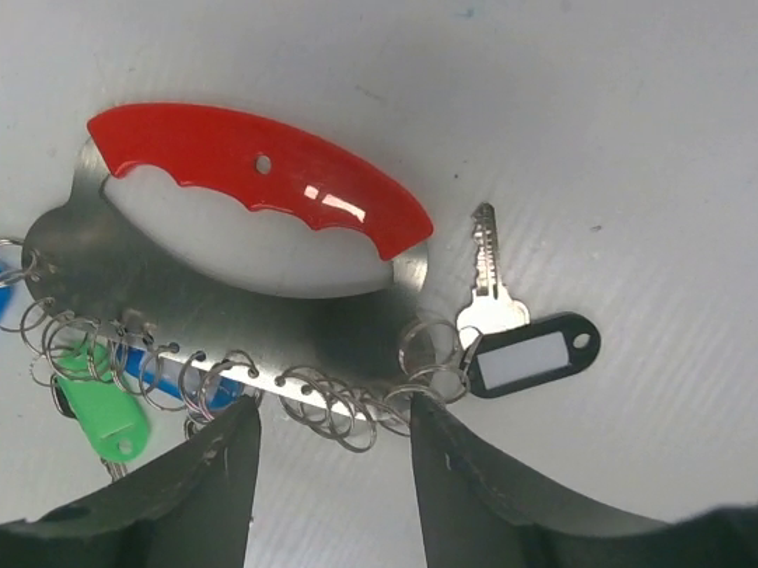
Which way would a fan aimed from the bare silver key near (x=492, y=281) at the red handle near (x=261, y=160) push the air, right or left as seen by the camera? Return JSON.
Answer:
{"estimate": "left"}
Suppose a calibration error shifted a marker from the green tag near (x=111, y=413) to the black tag near (x=533, y=355). In which direction is the shift, right or left? Return JSON.
Answer:
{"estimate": "right"}
In the camera's view, which way would the red handle near (x=261, y=160) need to slide to line up with the black tag near (x=533, y=355): left or right? Return JSON.
Answer:
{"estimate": "right"}
To keep clear of the green tag near (x=111, y=413), which way should the gripper head, right or left, from the camera's view? Return JSON.
Answer:
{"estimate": "right"}
Suppose the wrist-camera picture is spun 180 degrees. Of the red handle near (x=261, y=160) or the bare silver key near (x=492, y=281), which ends up closer to the image's bottom? Return JSON.
Answer:
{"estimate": "the red handle"}
